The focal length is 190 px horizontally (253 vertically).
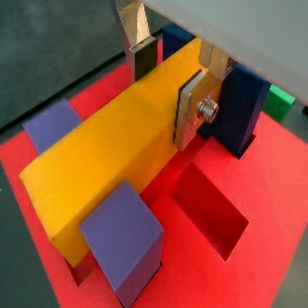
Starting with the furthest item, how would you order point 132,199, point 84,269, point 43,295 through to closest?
point 43,295 > point 84,269 > point 132,199

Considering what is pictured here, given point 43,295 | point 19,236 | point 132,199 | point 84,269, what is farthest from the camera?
point 19,236

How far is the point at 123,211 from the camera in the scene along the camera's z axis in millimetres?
96

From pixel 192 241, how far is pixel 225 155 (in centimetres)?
7.3

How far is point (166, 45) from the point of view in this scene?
0.19 metres

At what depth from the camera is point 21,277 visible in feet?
0.59

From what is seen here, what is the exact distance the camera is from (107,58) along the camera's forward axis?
33.3 centimetres

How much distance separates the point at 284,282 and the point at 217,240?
0.220 feet

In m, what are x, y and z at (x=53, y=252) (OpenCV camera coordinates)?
(-0.072, 0.054, 0.138)

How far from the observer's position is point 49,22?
0.28 m

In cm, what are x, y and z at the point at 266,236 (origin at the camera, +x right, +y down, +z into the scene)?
(9.0, 4.7, 14.5)

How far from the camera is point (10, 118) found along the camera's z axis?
0.871 ft

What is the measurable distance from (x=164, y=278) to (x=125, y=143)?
0.253 ft

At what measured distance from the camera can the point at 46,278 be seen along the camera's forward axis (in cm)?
17.9

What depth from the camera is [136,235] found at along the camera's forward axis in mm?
90

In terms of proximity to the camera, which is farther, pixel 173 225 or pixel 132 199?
pixel 173 225

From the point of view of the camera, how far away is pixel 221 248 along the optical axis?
18.7 centimetres

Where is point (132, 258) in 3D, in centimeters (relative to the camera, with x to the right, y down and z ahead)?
(-0.8, 3.5, 8.5)

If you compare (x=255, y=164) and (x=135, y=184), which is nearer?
(x=135, y=184)

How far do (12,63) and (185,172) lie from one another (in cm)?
26.6

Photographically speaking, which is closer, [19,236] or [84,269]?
[84,269]

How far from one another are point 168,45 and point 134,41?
0.07 m

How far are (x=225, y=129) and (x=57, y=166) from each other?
14.2cm
